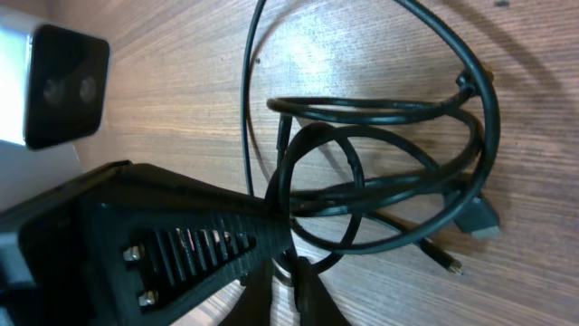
> depth of point (493,282)
In metres, please. Number only.
0.173
> Between point (493,282) and point (82,89), what's the distance, in metres? Number only.
0.234
> Next, the distance between point (382,72) and point (455,294). In metres, please. Number only.
0.152
> Which of point (455,294) and point (82,89) is at the front, depth-wise?
point (82,89)
> Is point (231,235) farther from the camera than point (382,72), or is it the other way around?
point (382,72)
> What's the as-the-crow-flies distance from point (98,103) to point (443,198), in metres? Number only.
0.191
> Which has the larger depth value, point (443,198) or point (98,103)?
point (443,198)
